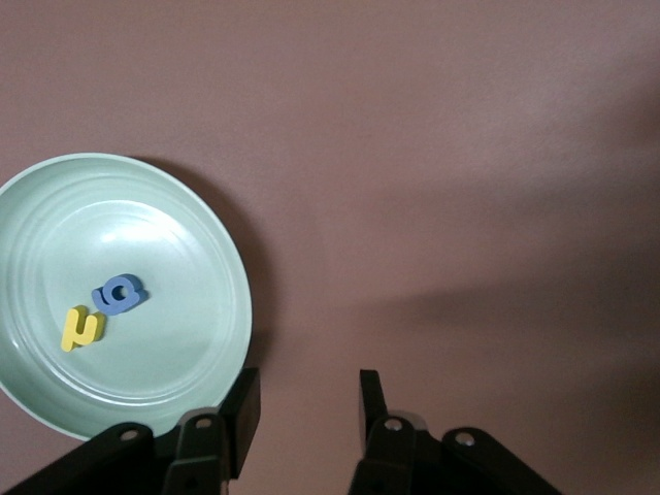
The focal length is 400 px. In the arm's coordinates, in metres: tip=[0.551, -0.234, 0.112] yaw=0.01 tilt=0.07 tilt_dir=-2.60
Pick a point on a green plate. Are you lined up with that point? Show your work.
Green plate: pixel (88, 219)
Going straight down, the gripper lands at: (328, 319)
Gap right in the image ≈ -0.166 m
Gap up in the image ≈ 0.075 m
Image right, in the arm's axes = (cos(yaw), sin(yaw)) = (cos(0.01), sin(0.01)) = (1.000, 0.010)
Image up, in the arm's axes = (-sin(yaw), cos(yaw)) = (-0.010, 1.000)
Move = gap right × image right + gap up × image up = -0.166 × (1.000, 0.010) + 0.075 × (-0.010, 1.000) = (-0.167, 0.073) m
New position = tip + move = (0.551, -0.234) + (-0.167, 0.073) = (0.384, -0.161) m
Distance to move = √((-0.167)² + 0.073²) = 0.182 m
Lined up (within 0.02 m)? 0.182 ≥ 0.02, so no
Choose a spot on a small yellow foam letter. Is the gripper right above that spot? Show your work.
Small yellow foam letter: pixel (84, 329)
Going straight down, the gripper lands at: (328, 319)
Gap right in the image ≈ -0.177 m
Gap up in the image ≈ -0.005 m
Image right, in the arm's axes = (cos(yaw), sin(yaw)) = (cos(0.01), sin(0.01)) = (1.000, 0.010)
Image up, in the arm's axes = (-sin(yaw), cos(yaw)) = (-0.010, 1.000)
Move = gap right × image right + gap up × image up = -0.177 × (1.000, 0.010) + (-0.005) × (-0.010, 1.000) = (-0.177, -0.007) m
New position = tip + move = (0.551, -0.234) + (-0.177, -0.007) = (0.374, -0.241) m
Distance to move = √((-0.177)² + (-0.007)²) = 0.177 m
Lined up (within 0.02 m)? 0.177 ≥ 0.02, so no
